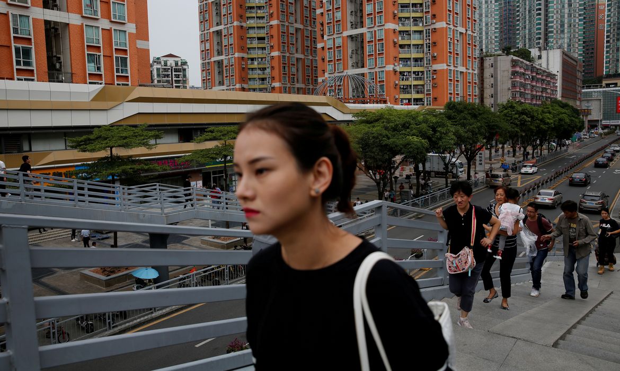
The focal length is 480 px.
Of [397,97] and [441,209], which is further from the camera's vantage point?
[397,97]

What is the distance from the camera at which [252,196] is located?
145 centimetres

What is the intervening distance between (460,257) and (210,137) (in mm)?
23714

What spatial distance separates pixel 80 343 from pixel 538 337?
14.5 ft

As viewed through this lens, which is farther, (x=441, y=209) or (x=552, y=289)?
(x=552, y=289)

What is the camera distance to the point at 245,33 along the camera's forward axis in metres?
78.9

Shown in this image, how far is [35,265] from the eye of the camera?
215 cm

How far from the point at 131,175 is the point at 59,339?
13.0 meters

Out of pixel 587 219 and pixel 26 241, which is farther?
pixel 587 219

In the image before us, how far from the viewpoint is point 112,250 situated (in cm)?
234

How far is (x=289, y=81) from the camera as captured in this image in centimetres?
7894

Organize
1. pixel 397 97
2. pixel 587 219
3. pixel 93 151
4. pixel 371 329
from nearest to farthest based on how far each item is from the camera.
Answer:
1. pixel 371 329
2. pixel 587 219
3. pixel 93 151
4. pixel 397 97

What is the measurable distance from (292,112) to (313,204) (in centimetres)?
29

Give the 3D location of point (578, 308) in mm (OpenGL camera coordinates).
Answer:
(4079, -1861, -7344)

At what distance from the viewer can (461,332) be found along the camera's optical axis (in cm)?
485

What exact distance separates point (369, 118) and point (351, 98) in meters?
27.9

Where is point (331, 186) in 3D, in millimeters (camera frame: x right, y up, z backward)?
(69, -4, -1553)

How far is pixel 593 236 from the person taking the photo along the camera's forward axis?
7918 millimetres

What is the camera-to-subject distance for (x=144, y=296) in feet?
8.14

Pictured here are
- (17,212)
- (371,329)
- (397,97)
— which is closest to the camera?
(371,329)

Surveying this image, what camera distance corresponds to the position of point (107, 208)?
1697 cm

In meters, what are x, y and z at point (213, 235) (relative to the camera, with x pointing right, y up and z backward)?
(-0.62, -0.32, -3.14)

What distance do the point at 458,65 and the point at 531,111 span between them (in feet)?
48.3
